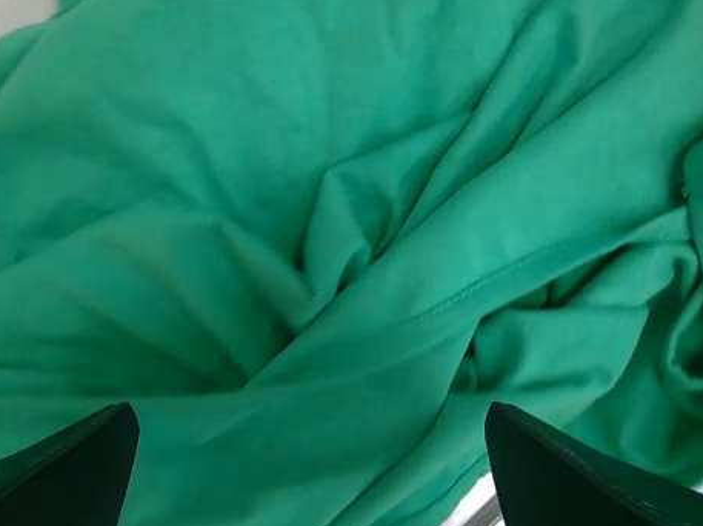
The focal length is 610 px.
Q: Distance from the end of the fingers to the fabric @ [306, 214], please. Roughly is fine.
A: 7cm
